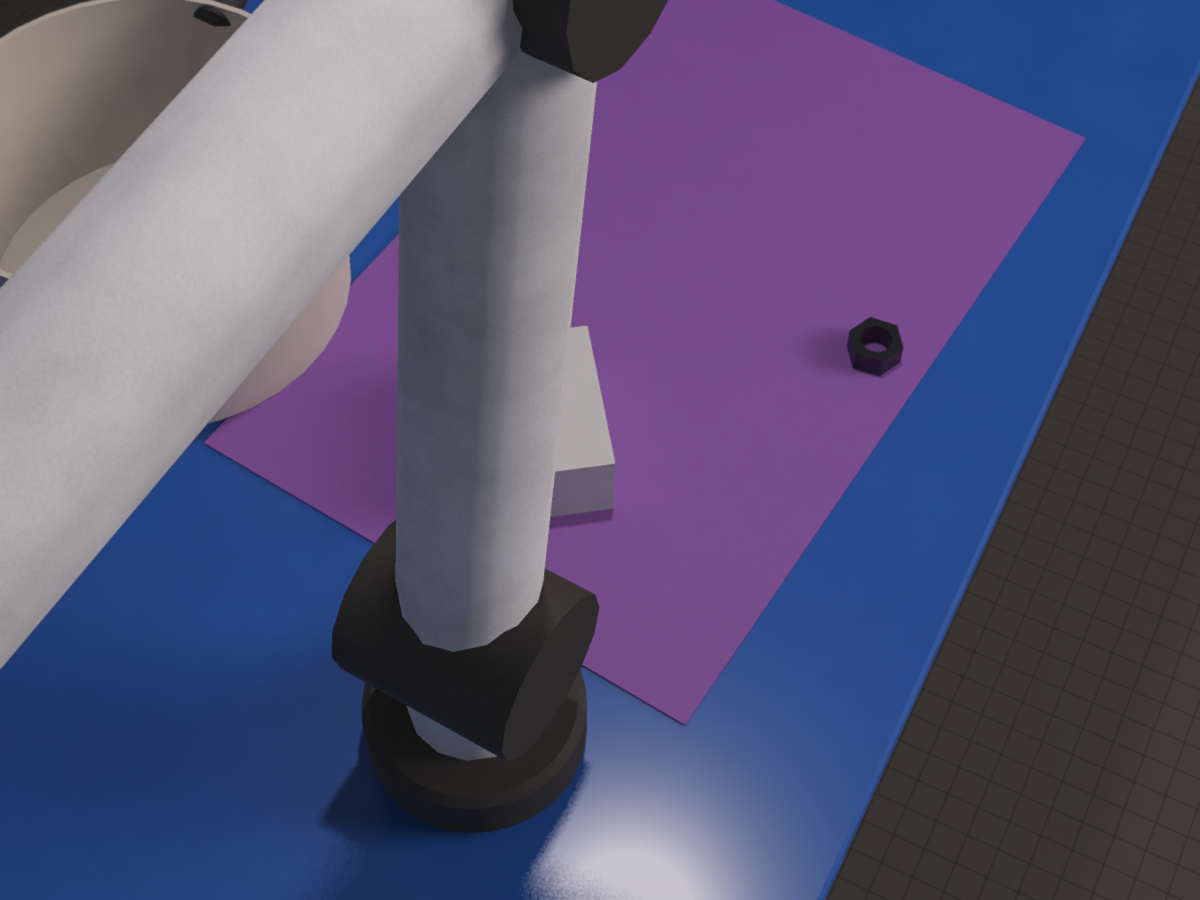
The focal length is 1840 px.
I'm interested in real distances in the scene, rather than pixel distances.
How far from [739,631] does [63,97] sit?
0.462 m

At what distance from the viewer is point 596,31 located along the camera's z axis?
0.500 m

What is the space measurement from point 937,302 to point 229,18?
404mm

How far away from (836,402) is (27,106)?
17.89 inches

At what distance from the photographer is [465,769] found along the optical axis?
2.647 ft

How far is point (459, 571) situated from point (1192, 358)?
164.9 cm

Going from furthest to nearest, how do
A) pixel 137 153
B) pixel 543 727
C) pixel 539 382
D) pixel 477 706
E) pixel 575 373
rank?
pixel 575 373
pixel 543 727
pixel 477 706
pixel 539 382
pixel 137 153

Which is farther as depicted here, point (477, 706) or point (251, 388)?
point (251, 388)

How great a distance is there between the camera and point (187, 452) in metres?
0.940

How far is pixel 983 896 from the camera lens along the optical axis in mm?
1791

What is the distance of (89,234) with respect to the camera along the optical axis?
44.0 centimetres

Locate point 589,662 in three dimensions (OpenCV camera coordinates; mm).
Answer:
(-5, 101, 874)

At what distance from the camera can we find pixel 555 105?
53.8 centimetres

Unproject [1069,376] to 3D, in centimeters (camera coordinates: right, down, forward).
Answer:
(54.5, -8.5, 214.1)

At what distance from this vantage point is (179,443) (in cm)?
45.3

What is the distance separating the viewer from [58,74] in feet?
3.206

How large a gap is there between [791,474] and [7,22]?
1848 mm

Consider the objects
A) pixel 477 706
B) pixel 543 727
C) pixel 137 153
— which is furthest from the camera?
pixel 543 727

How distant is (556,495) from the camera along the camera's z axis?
0.903m

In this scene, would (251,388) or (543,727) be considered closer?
(543,727)

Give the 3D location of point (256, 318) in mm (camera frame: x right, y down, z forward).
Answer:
(-85, -32, 454)

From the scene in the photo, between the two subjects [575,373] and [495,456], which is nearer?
[495,456]

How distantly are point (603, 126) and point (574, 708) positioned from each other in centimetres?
38.9
